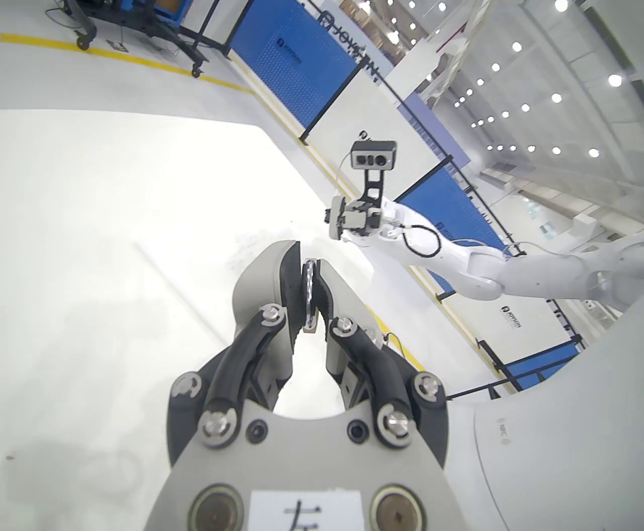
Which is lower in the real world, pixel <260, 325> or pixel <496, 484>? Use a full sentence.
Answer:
Of pixel <260, 325> and pixel <496, 484>, pixel <496, 484> is lower.
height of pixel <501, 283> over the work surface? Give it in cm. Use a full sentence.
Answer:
Relative to the work surface, the height of pixel <501, 283> is 27.8 cm.
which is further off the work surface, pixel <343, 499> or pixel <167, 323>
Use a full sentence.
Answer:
The one that's higher is pixel <343, 499>.
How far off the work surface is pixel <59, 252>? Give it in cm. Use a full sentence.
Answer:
Measured up from the work surface, pixel <59, 252> is at 0.0 cm.
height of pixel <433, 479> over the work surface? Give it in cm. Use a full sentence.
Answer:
Measured up from the work surface, pixel <433, 479> is at 25.7 cm.
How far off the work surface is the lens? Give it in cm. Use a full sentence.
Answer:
The lens's height over the work surface is 29.0 cm.
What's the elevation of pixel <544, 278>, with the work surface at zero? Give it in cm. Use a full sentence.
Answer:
Pixel <544, 278> is 34.8 cm above the work surface.
